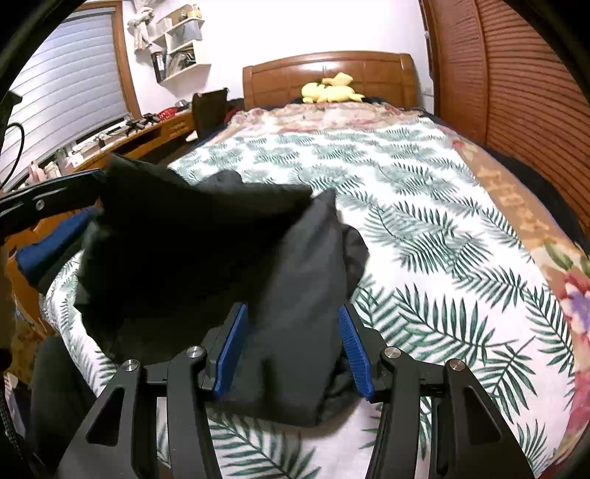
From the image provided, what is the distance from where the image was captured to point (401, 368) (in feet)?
0.215

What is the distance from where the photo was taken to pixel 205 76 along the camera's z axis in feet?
5.011

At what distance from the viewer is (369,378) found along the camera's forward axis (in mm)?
66

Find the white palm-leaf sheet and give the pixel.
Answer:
(424,228)

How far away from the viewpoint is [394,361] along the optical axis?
0.070 meters

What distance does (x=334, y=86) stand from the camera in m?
1.470

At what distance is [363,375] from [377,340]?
0.064ft

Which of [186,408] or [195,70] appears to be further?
[195,70]

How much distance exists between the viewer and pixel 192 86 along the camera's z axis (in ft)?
5.203

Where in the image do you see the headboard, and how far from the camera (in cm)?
(283, 79), 151.0 cm

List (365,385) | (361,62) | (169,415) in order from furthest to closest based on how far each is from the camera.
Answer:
1. (361,62)
2. (365,385)
3. (169,415)

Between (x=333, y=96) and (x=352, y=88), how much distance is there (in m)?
0.194

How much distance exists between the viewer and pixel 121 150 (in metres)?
1.299

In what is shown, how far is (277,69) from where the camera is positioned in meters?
1.467

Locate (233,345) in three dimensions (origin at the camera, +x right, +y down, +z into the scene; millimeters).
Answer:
(-25, 40, 86)

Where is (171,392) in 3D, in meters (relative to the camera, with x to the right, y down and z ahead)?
(-0.038, 0.045, 0.053)

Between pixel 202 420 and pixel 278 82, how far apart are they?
6.790 feet

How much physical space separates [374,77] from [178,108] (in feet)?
5.980

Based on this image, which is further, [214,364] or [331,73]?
[331,73]

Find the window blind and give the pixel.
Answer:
(66, 74)
